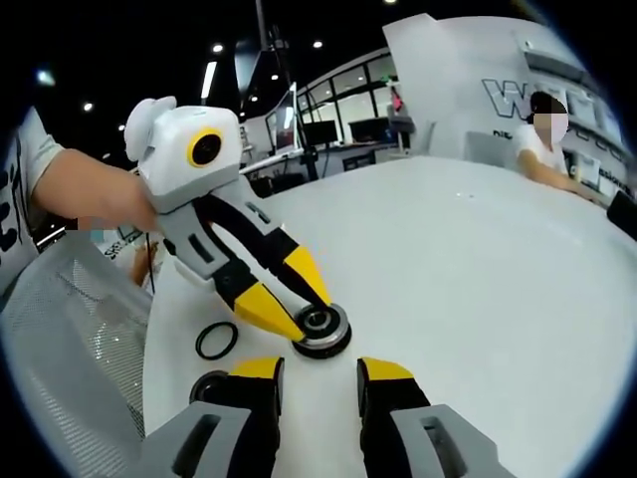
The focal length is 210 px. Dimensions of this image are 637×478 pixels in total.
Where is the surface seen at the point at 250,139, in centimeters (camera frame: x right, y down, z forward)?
(-150.8, -241.4, 386.9)

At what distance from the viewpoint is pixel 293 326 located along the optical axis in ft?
0.404

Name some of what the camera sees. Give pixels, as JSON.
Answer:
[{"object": "sleeve", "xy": [39, 149]}]

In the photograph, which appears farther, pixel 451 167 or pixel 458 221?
pixel 451 167

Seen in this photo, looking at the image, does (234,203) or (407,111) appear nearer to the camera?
(234,203)

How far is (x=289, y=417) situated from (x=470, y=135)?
1407mm

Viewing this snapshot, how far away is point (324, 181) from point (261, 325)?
1.839 ft

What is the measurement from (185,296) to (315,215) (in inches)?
9.83

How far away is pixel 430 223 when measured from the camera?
27.4cm

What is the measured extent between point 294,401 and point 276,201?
0.477 meters

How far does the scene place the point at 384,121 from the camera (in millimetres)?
2196

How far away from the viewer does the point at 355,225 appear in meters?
0.307

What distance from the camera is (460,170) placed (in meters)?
0.552

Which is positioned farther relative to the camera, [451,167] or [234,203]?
[451,167]

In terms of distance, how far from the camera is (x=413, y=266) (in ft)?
0.663

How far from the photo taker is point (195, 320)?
0.188 m

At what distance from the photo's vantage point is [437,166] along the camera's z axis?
624mm

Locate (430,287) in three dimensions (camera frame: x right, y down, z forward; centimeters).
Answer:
(10.0, 3.1, 17.2)
